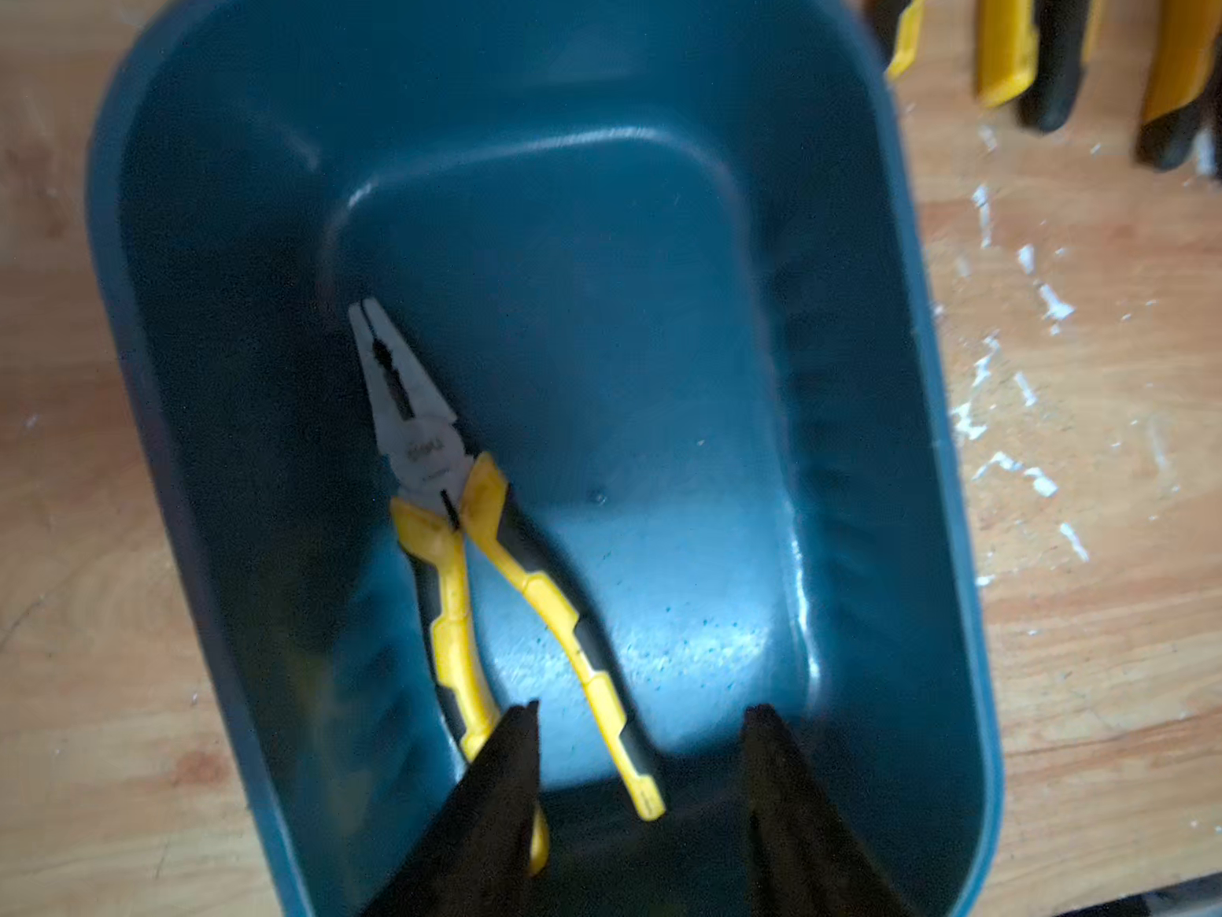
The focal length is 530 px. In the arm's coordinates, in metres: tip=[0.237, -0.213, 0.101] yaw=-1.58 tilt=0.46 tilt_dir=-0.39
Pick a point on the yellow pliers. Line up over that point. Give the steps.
Yellow pliers: pixel (453, 501)
Where the gripper would land: (585, 582)
Error right in the picture ≈ -0.039 m
Error up in the picture ≈ 0.030 m
Picture right, in the arm's axes = (cos(yaw), sin(yaw)) = (cos(-1.58), sin(-1.58)) = (-0.009, -1.000)
Picture up, in the arm's axes = (-sin(yaw), cos(yaw)) = (1.000, -0.009)
Move = error right · picture right + error up · picture up = -0.039 · (-0.009, -1.000) + 0.030 · (1.000, -0.009) = (0.030, 0.039) m
New position = tip + move = (0.237, -0.213) + (0.030, 0.039) = (0.267, -0.174) m
Length of the move = √(0.030² + 0.039²) = 0.049 m
Lined up before moving (within 0.02 m)? 0.049 ≥ 0.02, so no
